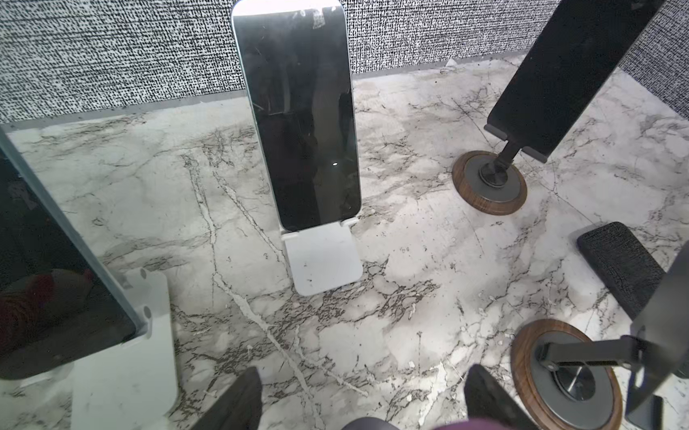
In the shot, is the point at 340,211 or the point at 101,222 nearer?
the point at 340,211

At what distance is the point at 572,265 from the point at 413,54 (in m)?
0.389

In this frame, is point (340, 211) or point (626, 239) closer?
point (340, 211)

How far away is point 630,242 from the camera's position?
289 mm

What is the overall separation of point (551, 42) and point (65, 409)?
481 millimetres

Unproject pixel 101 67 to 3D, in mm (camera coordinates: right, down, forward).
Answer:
(-296, -168, 355)

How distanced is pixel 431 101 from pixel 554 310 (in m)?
0.300

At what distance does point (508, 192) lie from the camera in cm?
31.5

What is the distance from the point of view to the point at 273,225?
28.3 cm

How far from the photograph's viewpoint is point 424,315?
0.804ft

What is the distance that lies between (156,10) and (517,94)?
1.342 feet

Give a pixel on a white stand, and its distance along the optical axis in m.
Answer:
[325,259], 0.261 m

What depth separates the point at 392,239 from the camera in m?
0.283

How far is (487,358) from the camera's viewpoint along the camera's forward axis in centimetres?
22.9

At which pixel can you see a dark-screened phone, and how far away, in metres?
(301, 117), 0.193 metres

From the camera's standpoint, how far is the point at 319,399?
0.683 feet

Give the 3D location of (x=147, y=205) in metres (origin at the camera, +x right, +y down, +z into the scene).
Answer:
(-0.198, -0.009, 0.286)

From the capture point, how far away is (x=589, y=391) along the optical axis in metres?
0.208

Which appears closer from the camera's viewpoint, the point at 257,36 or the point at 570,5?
the point at 257,36
